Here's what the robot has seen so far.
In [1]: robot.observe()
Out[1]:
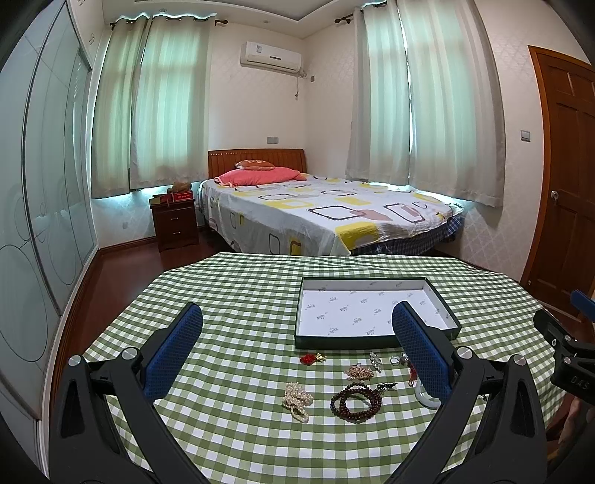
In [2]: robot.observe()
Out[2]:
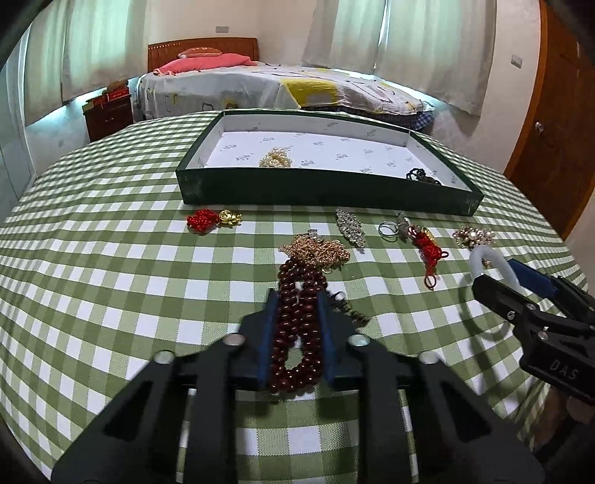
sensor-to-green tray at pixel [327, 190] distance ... 0.19 metres
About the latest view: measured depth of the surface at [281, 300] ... 0.12 metres
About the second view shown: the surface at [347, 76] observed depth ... 1.20 metres
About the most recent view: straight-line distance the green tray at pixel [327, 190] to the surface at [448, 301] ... 0.13 metres
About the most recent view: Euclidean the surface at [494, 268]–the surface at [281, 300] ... 0.21 metres
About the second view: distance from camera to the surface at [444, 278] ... 0.15 metres
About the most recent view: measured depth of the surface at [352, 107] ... 0.70 metres
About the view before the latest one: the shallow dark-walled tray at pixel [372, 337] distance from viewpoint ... 0.35 metres
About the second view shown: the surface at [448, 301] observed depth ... 0.14 metres
